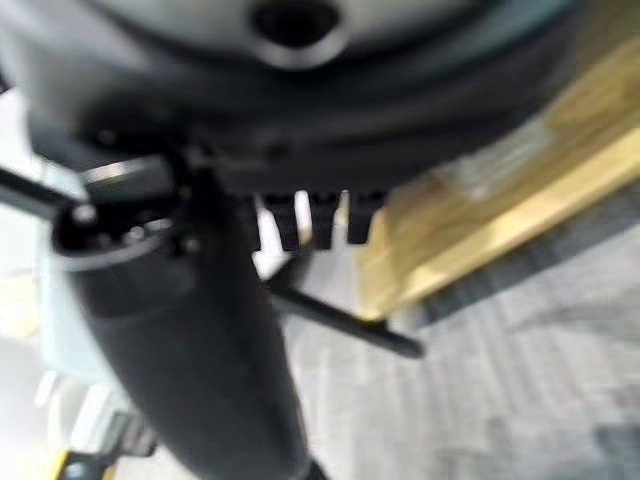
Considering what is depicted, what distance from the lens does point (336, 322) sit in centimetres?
38.5

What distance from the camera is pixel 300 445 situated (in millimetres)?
111

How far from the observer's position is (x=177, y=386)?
0.077 meters

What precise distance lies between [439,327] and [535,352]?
5.02 inches

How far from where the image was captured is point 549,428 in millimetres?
276

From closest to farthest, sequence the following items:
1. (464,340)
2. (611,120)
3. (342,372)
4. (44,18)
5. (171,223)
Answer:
(44,18)
(171,223)
(611,120)
(464,340)
(342,372)

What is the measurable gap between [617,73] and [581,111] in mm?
38

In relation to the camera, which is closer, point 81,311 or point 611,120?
point 81,311

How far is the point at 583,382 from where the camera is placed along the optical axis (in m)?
0.267

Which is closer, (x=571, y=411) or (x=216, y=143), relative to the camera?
(x=216, y=143)

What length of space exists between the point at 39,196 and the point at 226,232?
0.990 ft

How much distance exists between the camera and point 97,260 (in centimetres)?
5.8

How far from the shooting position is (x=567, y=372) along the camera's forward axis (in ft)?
0.920

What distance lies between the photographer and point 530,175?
303 mm

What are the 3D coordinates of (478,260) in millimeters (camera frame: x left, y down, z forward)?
(-175, 10, 325)

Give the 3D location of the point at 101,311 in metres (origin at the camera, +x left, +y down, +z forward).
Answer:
(0.045, 0.013, 0.063)

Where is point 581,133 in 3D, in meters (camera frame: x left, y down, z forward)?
(-0.242, -0.109, 0.271)

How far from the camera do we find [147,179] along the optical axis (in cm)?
6.4

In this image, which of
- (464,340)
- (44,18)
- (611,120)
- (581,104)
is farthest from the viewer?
(464,340)

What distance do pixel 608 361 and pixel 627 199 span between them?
0.524ft

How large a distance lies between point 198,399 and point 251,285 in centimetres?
3.4

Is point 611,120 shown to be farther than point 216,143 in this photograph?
Yes

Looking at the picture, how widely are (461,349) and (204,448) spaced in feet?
1.220
